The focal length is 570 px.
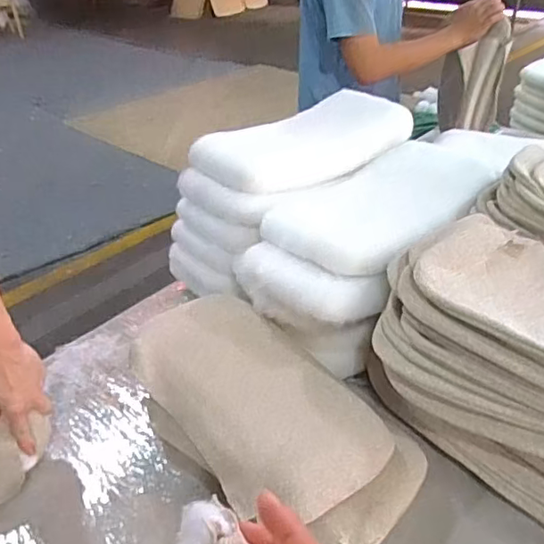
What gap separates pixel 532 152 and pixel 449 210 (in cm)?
19.2

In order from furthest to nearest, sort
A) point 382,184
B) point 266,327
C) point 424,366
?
point 382,184, point 266,327, point 424,366

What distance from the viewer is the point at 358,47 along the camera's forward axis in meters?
1.403

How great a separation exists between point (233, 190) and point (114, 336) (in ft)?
1.245

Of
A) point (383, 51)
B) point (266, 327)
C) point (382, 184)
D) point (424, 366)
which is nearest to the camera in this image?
point (424, 366)

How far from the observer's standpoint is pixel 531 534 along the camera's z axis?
0.748m

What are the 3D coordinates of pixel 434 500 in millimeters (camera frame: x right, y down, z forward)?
(227, 319, 790)

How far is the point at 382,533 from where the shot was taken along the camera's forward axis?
2.339 feet

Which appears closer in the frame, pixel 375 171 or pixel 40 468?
pixel 40 468

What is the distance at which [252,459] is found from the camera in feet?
2.402

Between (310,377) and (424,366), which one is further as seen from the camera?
(310,377)

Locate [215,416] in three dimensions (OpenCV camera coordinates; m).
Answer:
(-0.081, 0.207, 0.809)

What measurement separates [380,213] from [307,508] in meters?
0.521

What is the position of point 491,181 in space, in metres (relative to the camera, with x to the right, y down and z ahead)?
(0.413, -0.170, 1.066)

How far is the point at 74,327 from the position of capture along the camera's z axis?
7.609 ft

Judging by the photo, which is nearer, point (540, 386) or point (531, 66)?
point (540, 386)

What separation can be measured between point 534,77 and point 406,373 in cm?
213.1

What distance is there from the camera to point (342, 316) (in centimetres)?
83.8

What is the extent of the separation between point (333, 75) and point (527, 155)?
658mm

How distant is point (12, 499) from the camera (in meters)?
0.835

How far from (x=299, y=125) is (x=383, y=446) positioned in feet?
2.283

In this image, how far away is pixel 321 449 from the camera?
0.740 m

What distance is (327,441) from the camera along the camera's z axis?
74.9 centimetres
